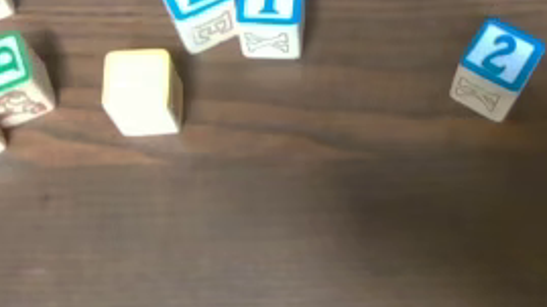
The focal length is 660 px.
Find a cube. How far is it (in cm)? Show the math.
Location: (501, 59)
Endpoints: (473, 108), (518, 30)
Size in the image = sqrt((518 - 473)**2 + (108 - 30)**2) = 90 px
True size ~ 3.9 cm
Depth = focal length * true size / size in the image = 660 * 3.9 / 90 = 28.6 cm
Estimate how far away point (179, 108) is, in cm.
31.9
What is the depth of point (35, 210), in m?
0.316
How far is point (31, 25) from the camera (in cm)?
34.7
